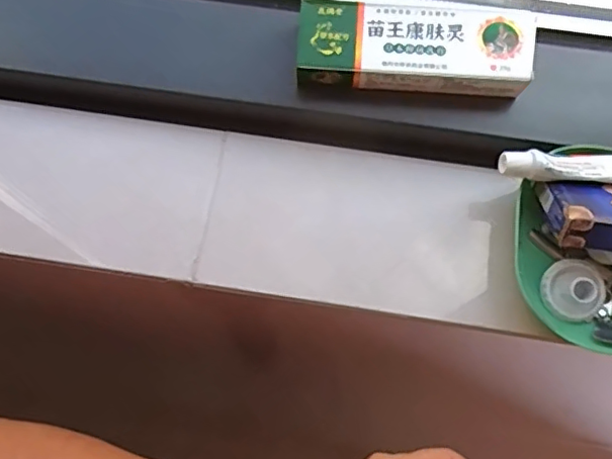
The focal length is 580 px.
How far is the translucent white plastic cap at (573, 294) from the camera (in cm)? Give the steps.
Edges: (539, 290), (606, 290)
Physical size ~ 3.9 cm
Apparent size = 606 - 539 = 67 px
Depth = focal length * physical size / apparent size = 580 * 3.9 / 67 = 33.8 cm
